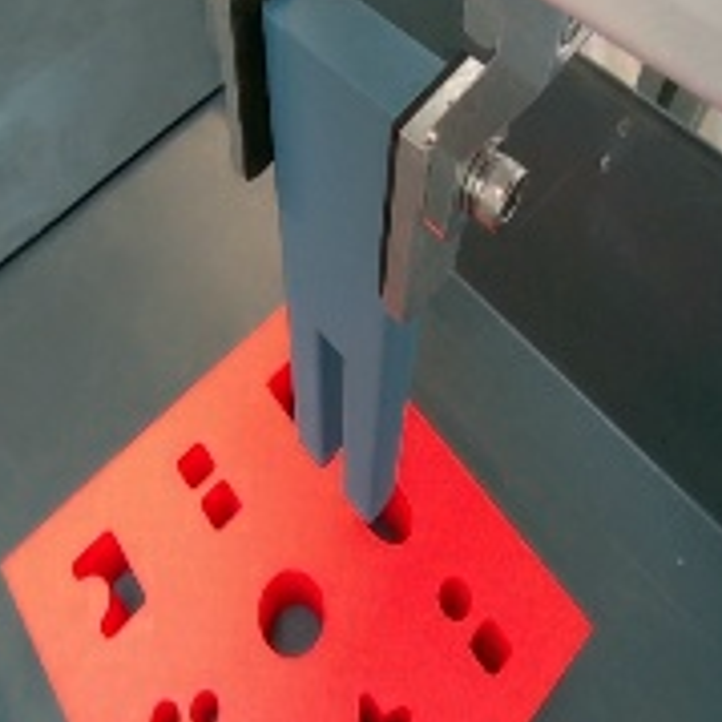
Seen from the camera, the bar at (361,328) lies at a depth of 15.9 centimetres.
The additional distance from the camera to the point at (635,477), beyond the point at (635,191), is 8.2 centimetres.
In this image, the depth of the point at (425,143) is roughly 10.7 centimetres.
Of the point at (207,308) and the point at (603,671), the shallower in depth is the point at (603,671).
From where the picture was taken, the point at (490,397) is about 45.4 centimetres away.
